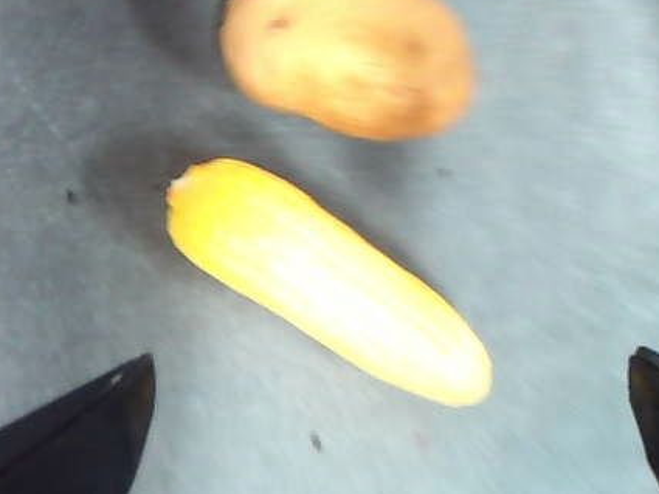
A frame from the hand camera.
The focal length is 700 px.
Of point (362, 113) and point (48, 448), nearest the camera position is point (48, 448).
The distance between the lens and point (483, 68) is 31.2 centimeters.
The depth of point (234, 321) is 26.5 centimeters.
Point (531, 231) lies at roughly 30.7 centimeters from the camera.
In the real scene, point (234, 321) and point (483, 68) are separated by 15.7 centimeters, point to point.
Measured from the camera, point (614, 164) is 32.6 centimeters away.
